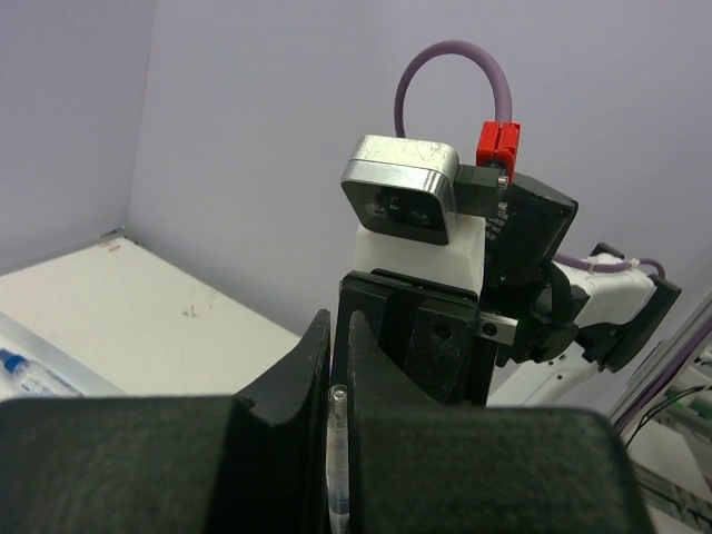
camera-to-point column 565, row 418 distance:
3.6 cm
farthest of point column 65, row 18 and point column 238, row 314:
Point column 238, row 314
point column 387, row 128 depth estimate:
71.2 cm
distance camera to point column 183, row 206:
89.2 cm
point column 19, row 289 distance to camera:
68.0 cm
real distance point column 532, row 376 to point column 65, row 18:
81.6 cm
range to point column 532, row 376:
50.1 cm
